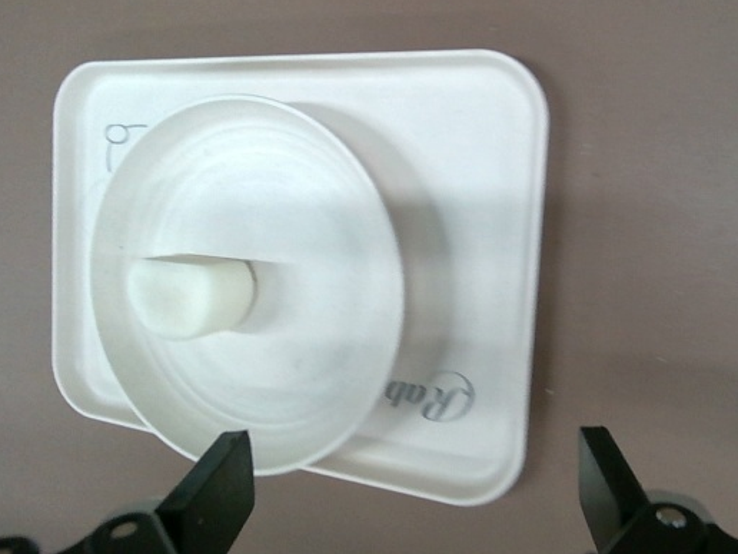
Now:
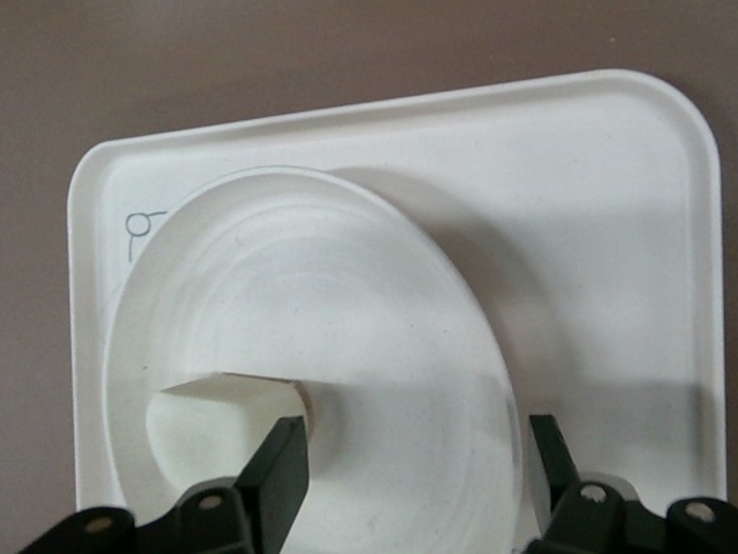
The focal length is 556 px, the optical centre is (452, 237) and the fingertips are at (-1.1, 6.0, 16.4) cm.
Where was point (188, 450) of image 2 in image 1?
[163, 299]
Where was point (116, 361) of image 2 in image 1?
[99, 239]
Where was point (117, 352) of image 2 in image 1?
[100, 232]
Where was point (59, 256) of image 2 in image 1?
[41, 156]
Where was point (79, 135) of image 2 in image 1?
[64, 54]
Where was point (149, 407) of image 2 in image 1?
[130, 270]
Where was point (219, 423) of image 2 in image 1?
[190, 279]
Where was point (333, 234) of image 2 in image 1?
[284, 151]
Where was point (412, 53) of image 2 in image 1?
[351, 20]
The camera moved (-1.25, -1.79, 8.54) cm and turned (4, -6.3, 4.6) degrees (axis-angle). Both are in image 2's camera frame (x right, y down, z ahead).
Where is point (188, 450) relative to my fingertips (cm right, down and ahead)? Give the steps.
Match in image 1: (163, 299)
Lens distortion: small
With the camera's turn undone = (163, 299) rotated by (-4, 6.3, -4.6) degrees = (241, 355)
Shift in y = 355 - 450 = -95 px
Pixels from centre = 355 - 237 = 118 px
Depth = (focal length · move down - pixels from centre · move ahead) / shift = (556 · (-1.79) - 118 · 8.54) / (-95) = (-995.24 - 1007.72) / (-95) = -2002.96 / (-95) = 21.1 cm
Right of the camera ≈ -10.2 cm
Down from the camera ≈ 8.2 cm
Offset = (right, down, depth) - fingertips = (-10.2, 8.2, 21.1) - (-1.1, 6.0, 16.4) = (-9.1, 2.2, 4.7) cm
Would closing now pinch that exact spot? no
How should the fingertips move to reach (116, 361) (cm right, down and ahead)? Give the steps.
Match in image 1: (99, 239)
Lens distortion: small
With the camera's turn undone = (99, 239) rotated by (-4, 6.3, -4.6) degrees = (181, 301)
Shift in x = 181 - 116 = 65 px
Pixels from centre = 181 - 452 = -271 px
Depth = (focal length · move right - pixels from centre · move ahead) / shift = (556 · (-1.25) - (-271) · 8.54) / 65 = (-695 - (-2314.34)) / 65 = 1619.34 / 65 = 24.9 cm
Right of the camera ≈ -15.2 cm
Down from the camera ≈ 5.6 cm
Offset = (right, down, depth) - fingertips = (-15.2, 5.6, 24.9) - (-1.1, 6.0, 16.4) = (-14.1, -0.4, 8.5) cm
Would closing now pinch that exact spot? no
